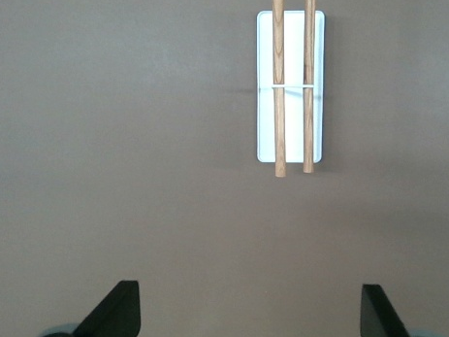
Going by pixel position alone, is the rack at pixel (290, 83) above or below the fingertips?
Above.
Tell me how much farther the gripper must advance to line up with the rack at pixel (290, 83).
Approx. 38.9 cm.
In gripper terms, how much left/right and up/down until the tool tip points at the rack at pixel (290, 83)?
Right 3.2 cm, then up 14.4 cm.
